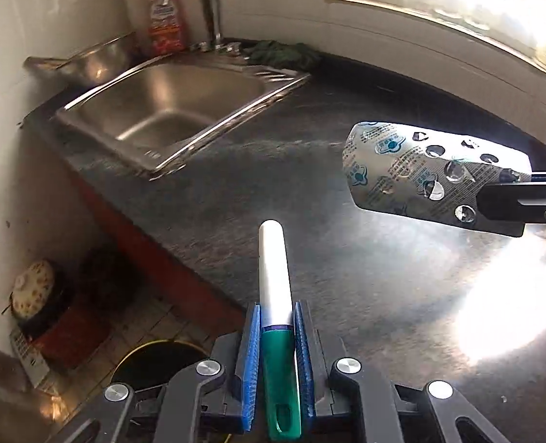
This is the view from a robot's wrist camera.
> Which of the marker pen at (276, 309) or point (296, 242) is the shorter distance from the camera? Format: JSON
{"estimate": "marker pen at (276, 309)"}
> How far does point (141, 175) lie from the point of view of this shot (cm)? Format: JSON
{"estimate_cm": 37.7}
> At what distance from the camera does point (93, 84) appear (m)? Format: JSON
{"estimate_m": 0.626}
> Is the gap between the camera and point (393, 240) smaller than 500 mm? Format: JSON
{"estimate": true}
